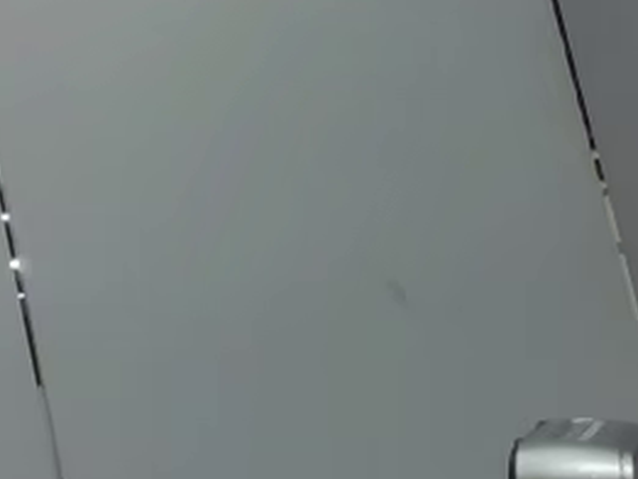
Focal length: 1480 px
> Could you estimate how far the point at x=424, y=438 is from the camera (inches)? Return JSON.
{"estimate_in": 37.8}
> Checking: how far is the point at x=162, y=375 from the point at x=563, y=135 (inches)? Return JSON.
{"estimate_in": 13.1}
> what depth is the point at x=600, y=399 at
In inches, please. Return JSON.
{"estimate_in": 39.6}
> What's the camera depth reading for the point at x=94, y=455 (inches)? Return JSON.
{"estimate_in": 35.3}
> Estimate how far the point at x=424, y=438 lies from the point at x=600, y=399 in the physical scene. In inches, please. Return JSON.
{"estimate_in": 5.2}
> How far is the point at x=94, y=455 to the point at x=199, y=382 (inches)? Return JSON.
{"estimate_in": 3.1}
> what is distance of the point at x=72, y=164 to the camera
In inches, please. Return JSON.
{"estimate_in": 36.4}
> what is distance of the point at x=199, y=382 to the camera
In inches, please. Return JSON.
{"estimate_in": 36.3}
